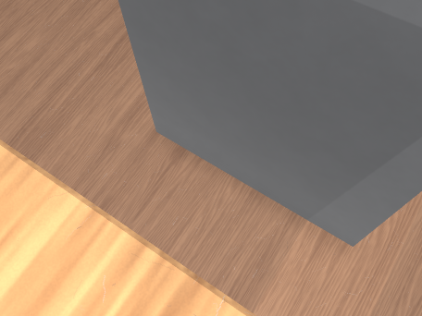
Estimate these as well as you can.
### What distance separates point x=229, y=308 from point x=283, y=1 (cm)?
approx 42.8 cm

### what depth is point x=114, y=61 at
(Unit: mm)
The camera is 1203 mm from point x=114, y=61.

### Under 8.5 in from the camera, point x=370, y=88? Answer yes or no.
no

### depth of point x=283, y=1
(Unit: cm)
Looks like 49.0 cm.

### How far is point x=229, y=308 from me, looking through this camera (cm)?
It's 13.4 cm away.

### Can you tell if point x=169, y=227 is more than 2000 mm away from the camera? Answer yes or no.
no

